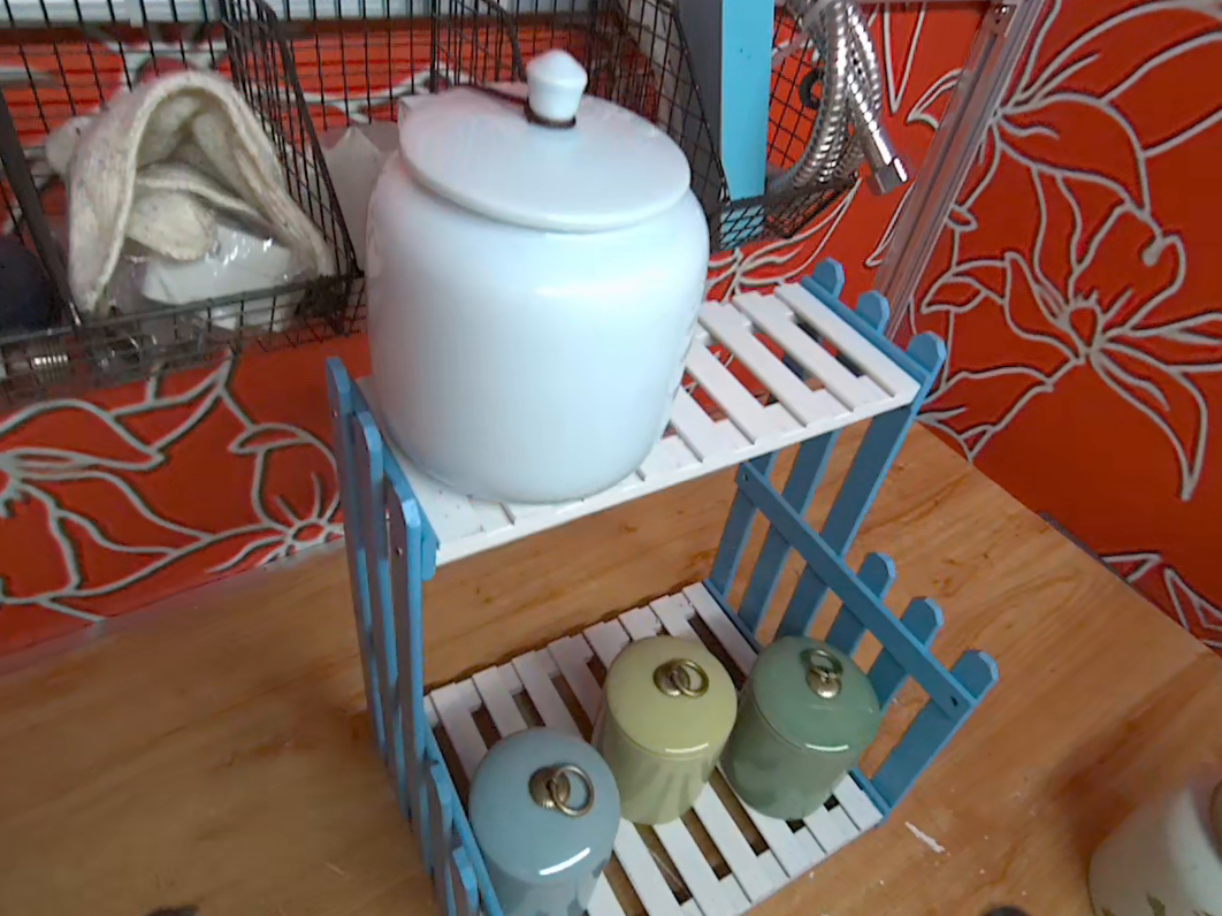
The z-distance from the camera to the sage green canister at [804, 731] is 45.8 cm.
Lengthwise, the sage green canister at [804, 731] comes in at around 10.9 cm.
